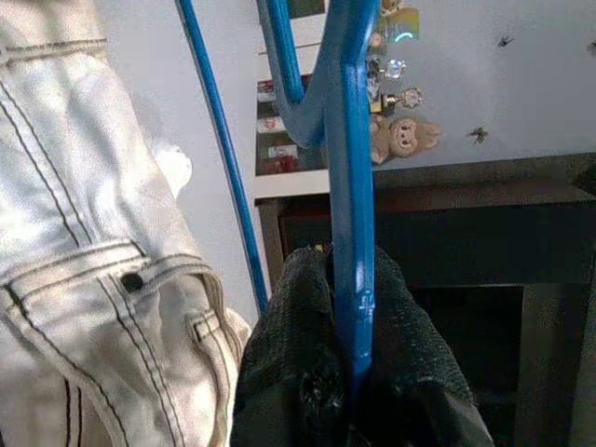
At what distance from the camera does the point at 37,161 appear?
(a) 9.5 cm
(b) 14.1 cm
(b) 14.1 cm
closest to cam between the point at 91,237 and the point at 308,283?
(a) the point at 308,283
(b) the point at 91,237
(a) the point at 308,283
Between the point at 132,320 and the point at 260,321, which is further from where the shot was taken?
(a) the point at 260,321
(b) the point at 132,320
(b) the point at 132,320
